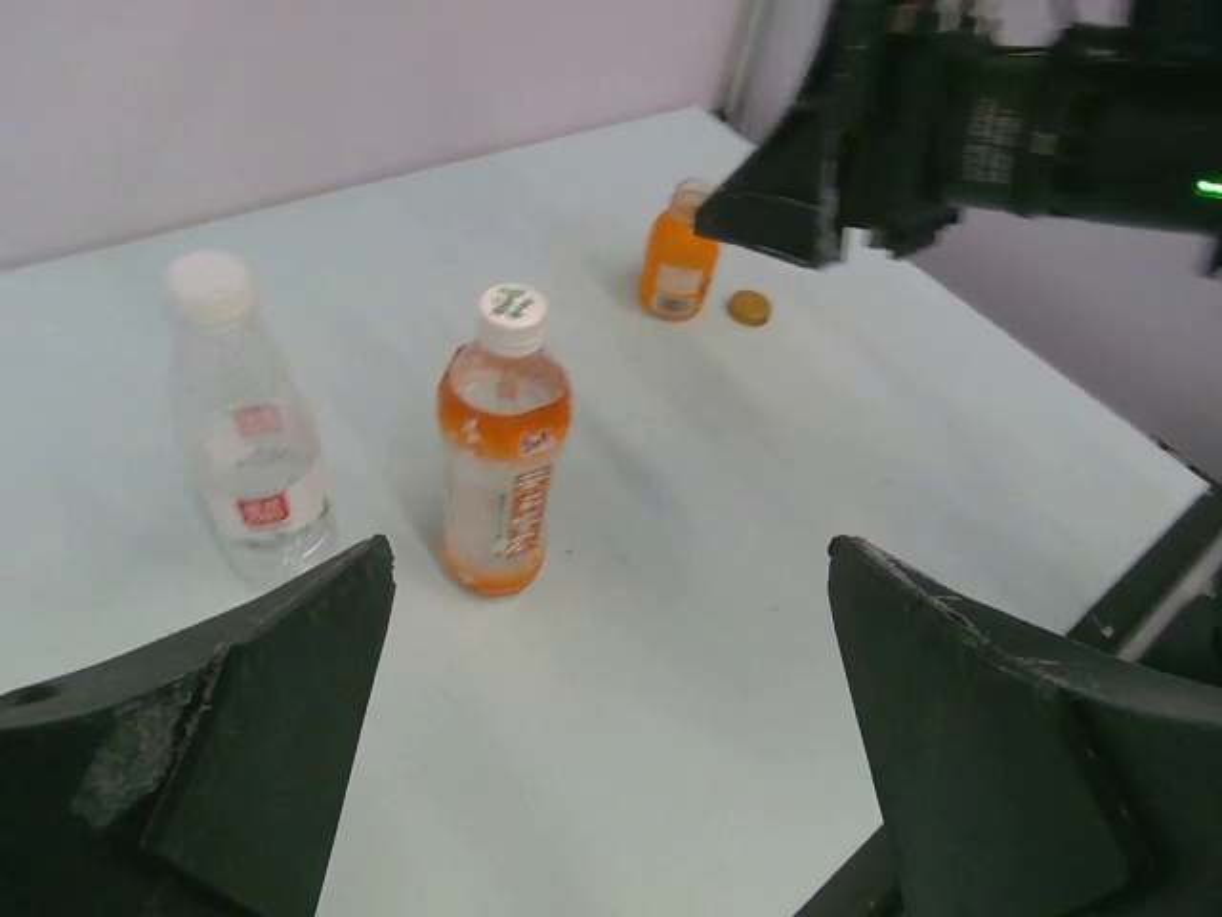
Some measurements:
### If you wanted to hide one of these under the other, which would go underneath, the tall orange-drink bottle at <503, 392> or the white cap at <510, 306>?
the white cap

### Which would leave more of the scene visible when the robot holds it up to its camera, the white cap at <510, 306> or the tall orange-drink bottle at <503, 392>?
the white cap

